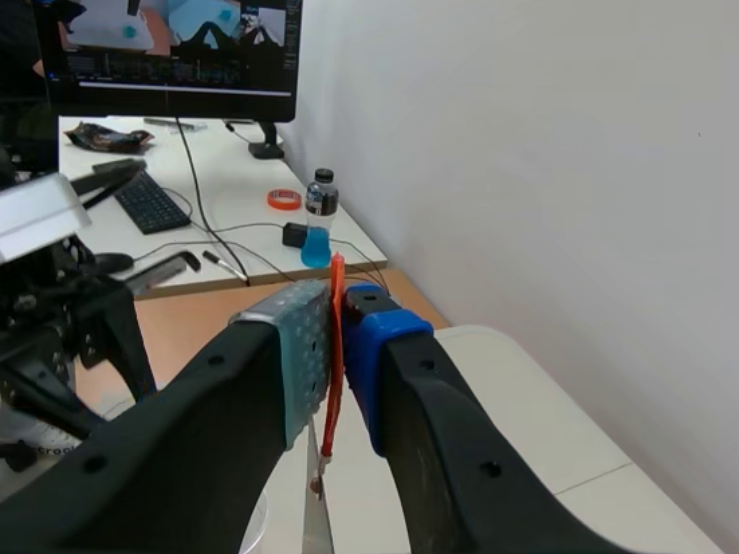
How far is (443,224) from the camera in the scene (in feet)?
3.54

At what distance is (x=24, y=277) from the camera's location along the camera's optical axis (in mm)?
274

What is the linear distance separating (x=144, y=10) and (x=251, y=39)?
0.25m

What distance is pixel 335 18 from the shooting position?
4.530ft

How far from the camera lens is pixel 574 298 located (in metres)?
0.80

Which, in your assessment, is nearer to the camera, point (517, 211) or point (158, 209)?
point (517, 211)

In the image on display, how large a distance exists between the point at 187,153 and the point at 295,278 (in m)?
0.70

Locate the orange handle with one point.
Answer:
[335,377]

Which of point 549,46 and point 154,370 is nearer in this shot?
point 549,46

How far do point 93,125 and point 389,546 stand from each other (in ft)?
5.22

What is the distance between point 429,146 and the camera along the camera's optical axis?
1090 millimetres

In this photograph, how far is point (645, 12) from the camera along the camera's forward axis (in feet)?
2.11

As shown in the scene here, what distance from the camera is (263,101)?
1.45 meters

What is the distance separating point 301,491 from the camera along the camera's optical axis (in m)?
0.50

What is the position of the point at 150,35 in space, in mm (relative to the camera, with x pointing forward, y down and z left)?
(1273, -576, 521)

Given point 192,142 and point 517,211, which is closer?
point 517,211

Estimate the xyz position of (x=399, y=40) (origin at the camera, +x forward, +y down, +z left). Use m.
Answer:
(1.137, -0.508, -0.064)

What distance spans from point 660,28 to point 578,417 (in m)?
0.49

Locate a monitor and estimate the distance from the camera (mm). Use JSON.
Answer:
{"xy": [166, 42], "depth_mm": 1293}
